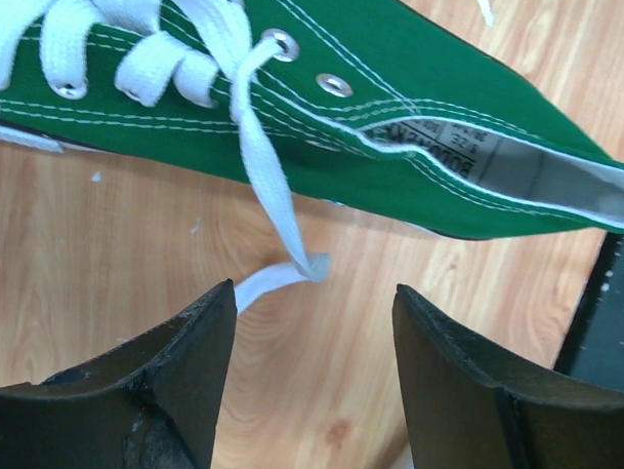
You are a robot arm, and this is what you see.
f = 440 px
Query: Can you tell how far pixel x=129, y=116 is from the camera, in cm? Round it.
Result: 12 cm
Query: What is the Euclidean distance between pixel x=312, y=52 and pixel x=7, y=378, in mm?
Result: 172 mm
